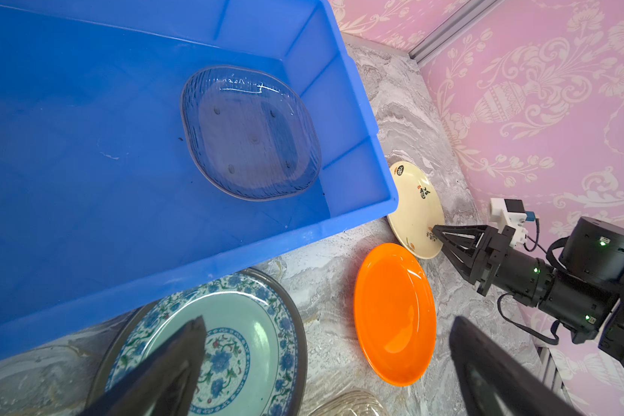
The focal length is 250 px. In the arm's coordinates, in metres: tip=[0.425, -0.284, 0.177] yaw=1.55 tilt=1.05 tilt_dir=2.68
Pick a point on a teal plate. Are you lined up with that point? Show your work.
Teal plate: pixel (219, 355)
Spot straight below the gripper: (215, 320)
Gap right in the image ≈ 0.008 m
Gap up in the image ≈ -0.024 m
Image right, in the arm's axes = (cos(yaw), sin(yaw)) = (cos(1.55), sin(1.55)) = (0.021, 1.000)
Image up, in the arm's axes = (-sin(yaw), cos(yaw)) = (-1.000, 0.021)
Move = gap right · image right + gap up · image up = 0.008 · (0.021, 1.000) + (-0.024) · (-1.000, 0.021) = (0.024, 0.007) m
Target = tip + move = (0.425, -0.284) + (0.024, 0.007) = (0.449, -0.277) m
Length of the move = √(0.024² + 0.007²) = 0.025 m
Lined up (within 0.02 m)? 0.025 ≥ 0.02, so no
